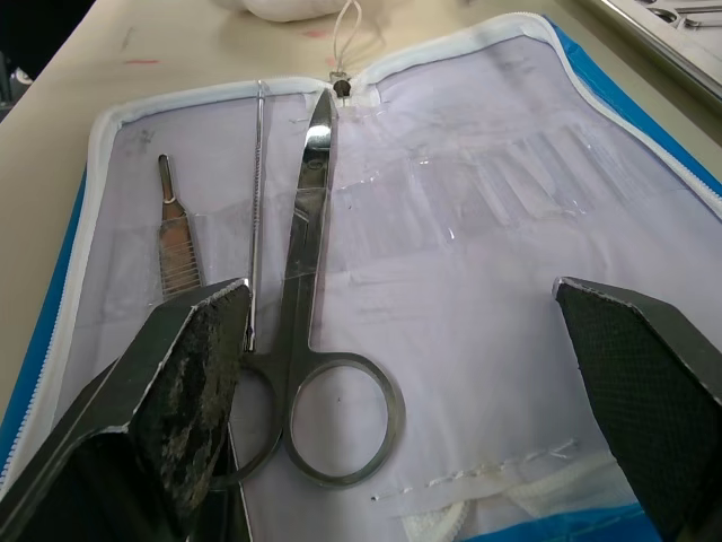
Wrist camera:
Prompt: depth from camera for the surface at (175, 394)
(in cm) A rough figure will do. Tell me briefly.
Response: The camera is separated from the surface at (175, 394) by 6 centimeters.

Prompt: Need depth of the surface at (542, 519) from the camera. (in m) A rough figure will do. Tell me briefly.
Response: Along the camera's viewing axis, the surface at (542, 519) is 0.07 meters out.

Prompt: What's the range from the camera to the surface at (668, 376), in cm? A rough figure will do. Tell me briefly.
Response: Looking through the camera, the surface at (668, 376) is about 7 centimeters away.

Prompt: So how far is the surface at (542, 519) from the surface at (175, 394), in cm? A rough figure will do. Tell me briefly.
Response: The straight-line distance between the surface at (542, 519) and the surface at (175, 394) is 6 centimeters.

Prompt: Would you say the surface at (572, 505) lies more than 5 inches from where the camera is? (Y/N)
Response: N.

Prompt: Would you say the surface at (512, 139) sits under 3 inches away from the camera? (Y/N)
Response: N.

